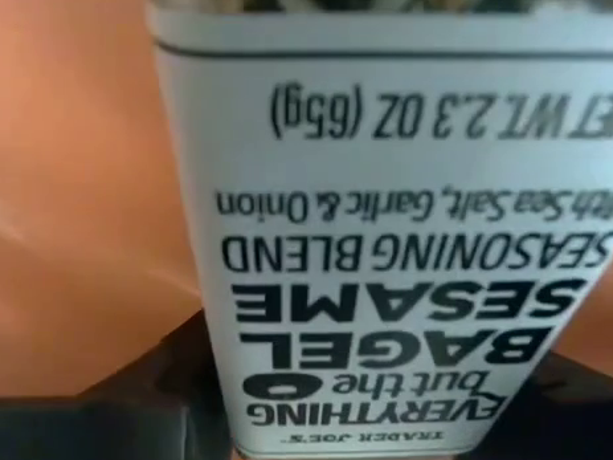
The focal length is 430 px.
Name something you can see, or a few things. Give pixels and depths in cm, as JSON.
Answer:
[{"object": "white-labelled seasoning jar", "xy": [393, 191], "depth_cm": 4.4}]

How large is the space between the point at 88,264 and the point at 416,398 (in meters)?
0.082

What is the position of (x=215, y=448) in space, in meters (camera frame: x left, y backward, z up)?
(0.017, -0.079, -0.041)

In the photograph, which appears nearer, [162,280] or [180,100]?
[180,100]

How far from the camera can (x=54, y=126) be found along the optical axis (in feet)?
0.277

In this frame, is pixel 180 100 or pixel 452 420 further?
pixel 452 420

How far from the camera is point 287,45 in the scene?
3.6cm

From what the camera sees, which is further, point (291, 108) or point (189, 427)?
point (189, 427)

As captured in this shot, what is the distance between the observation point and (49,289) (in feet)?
0.343

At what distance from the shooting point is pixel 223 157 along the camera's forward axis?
0.137 feet

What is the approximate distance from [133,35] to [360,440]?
0.083 metres

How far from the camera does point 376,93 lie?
0.126 feet

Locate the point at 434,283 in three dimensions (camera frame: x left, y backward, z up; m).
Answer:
(-0.015, -0.052, -0.006)

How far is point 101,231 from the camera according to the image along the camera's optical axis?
0.101 m

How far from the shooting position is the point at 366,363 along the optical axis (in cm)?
6.2

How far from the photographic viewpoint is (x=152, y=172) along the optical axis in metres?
0.093

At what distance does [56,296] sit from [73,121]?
4.7 centimetres
